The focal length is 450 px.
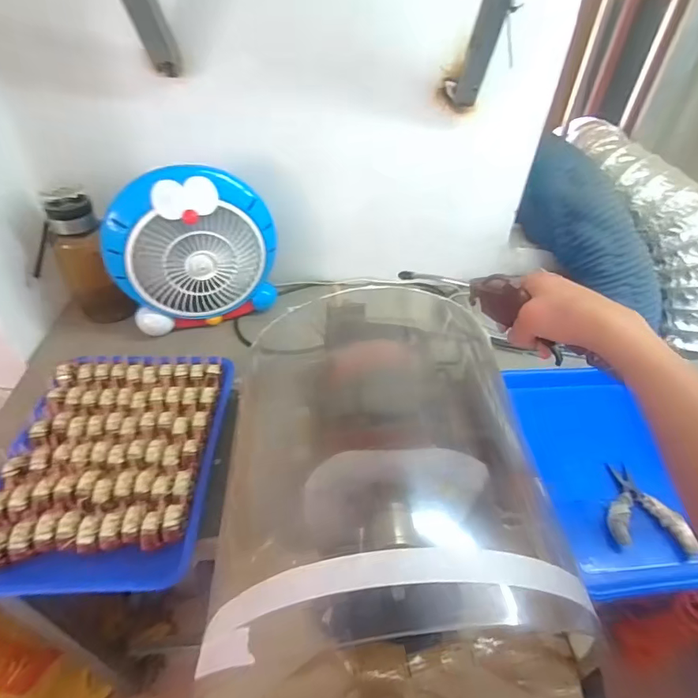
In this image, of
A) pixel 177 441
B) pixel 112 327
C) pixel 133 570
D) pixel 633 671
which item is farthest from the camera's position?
pixel 633 671

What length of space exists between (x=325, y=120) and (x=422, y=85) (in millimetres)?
164

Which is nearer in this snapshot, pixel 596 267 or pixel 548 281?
pixel 548 281

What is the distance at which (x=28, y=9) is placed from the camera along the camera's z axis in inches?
22.56

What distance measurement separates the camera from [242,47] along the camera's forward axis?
2.129 ft

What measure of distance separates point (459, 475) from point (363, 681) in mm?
209

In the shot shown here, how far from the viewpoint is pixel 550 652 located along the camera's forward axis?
43.2 cm

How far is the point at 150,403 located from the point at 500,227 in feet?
2.181

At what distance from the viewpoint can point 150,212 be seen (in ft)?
2.092

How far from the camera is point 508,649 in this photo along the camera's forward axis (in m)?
0.435

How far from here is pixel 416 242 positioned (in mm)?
864

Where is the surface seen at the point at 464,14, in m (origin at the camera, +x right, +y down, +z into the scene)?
(0.155, -0.446, 0.588)

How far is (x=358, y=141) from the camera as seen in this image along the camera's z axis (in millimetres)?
759

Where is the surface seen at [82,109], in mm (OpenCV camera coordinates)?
(-386, -350, 677)

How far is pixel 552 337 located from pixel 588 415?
33.6 cm

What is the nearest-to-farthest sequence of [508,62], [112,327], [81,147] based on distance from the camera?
[508,62], [81,147], [112,327]

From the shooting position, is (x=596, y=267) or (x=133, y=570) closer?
(x=133, y=570)

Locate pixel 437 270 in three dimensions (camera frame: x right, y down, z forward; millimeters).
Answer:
(179, -159, 896)

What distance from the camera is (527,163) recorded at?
0.744 m

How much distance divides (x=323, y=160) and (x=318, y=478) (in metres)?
0.562

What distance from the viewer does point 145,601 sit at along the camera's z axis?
107.4 cm

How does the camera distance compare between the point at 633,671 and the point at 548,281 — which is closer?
the point at 548,281

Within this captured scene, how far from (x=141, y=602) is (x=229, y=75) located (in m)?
1.100
